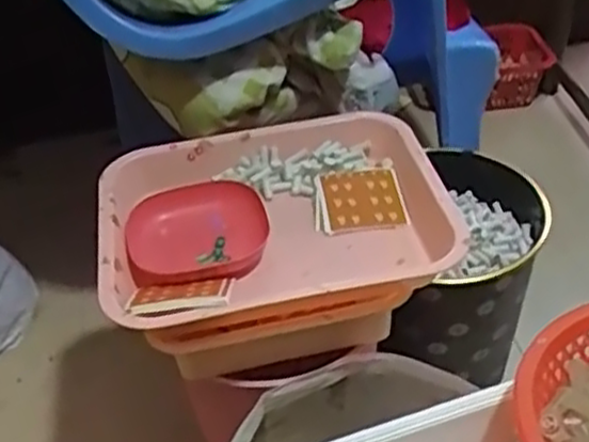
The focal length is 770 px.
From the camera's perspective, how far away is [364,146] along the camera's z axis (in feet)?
2.79

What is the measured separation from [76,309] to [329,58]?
598 mm

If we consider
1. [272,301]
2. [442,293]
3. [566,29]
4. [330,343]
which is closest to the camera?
[272,301]

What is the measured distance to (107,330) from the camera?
3.765 ft

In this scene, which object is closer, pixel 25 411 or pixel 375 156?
pixel 375 156

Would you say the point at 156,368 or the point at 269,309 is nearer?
the point at 269,309

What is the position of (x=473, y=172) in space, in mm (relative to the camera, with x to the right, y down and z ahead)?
(230, -62, 1001)

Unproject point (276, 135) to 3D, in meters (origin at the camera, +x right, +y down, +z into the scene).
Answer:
(-0.020, -0.096, 0.868)

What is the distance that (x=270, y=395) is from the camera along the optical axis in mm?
724

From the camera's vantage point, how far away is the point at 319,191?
812 millimetres

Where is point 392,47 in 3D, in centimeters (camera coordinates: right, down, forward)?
(11.9, -21.1, 94.6)

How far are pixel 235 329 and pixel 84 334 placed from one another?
56.8 centimetres

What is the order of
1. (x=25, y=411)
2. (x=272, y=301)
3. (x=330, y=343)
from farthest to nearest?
(x=25, y=411)
(x=330, y=343)
(x=272, y=301)

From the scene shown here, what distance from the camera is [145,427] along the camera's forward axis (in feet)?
3.70

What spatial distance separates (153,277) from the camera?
28.77 inches

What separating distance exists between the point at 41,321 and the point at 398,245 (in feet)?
2.18

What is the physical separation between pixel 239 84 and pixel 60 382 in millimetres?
544

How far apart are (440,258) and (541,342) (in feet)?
0.87

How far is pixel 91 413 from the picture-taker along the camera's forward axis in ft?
3.69

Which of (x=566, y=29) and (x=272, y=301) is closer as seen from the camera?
(x=272, y=301)

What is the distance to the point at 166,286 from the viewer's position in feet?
2.36

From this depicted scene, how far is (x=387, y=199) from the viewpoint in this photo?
31.27 inches

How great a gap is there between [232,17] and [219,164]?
160 mm
